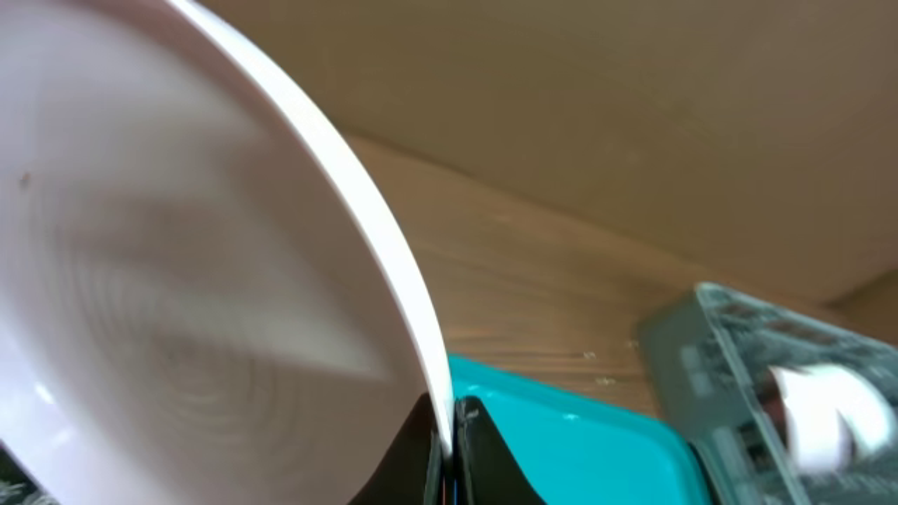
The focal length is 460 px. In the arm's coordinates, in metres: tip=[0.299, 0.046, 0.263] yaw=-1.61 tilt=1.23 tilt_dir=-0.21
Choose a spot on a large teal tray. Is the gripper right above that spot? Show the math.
Large teal tray: pixel (597, 453)
Spot straight below the gripper: below the image
Offset right in the image ≈ 0.301 m
Offset up in the image ≈ 0.118 m
Image right, in the arm's axes = (cos(yaw), sin(yaw)) = (cos(-1.61), sin(-1.61)) = (-0.039, -0.999)
Image up, in the arm's axes = (-sin(yaw), cos(yaw)) = (0.999, -0.039)
Move = offset right · image right + offset up · image up = 0.301 · (-0.039, -0.999) + 0.118 · (0.999, -0.039) = (0.106, -0.305) m
Target = tip + move = (0.299, 0.046) + (0.106, -0.305) = (0.405, -0.259) m
Length of the move = √(0.106² + (-0.305)²) = 0.323 m
Lined up (within 0.02 m)? 0.323 ≥ 0.02, so no
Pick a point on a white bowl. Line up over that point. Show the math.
White bowl: pixel (219, 330)
Spot straight below the gripper: below the image
Offset right in the image ≈ -0.050 m
Offset up in the image ≈ 0.029 m
Image right, in the arm's axes = (cos(yaw), sin(yaw)) = (cos(-1.61), sin(-1.61)) = (-0.039, -0.999)
Image up, in the arm's axes = (-sin(yaw), cos(yaw)) = (0.999, -0.039)
Move = offset right · image right + offset up · image up = -0.050 · (-0.039, -0.999) + 0.029 · (0.999, -0.039) = (0.031, 0.049) m
Target = tip + move = (0.299, 0.046) + (0.031, 0.049) = (0.330, 0.095) m
Length of the move = √(0.031² + 0.049²) = 0.058 m
Lined up before the move (within 0.02 m)? 0.058 ≥ 0.02, so no
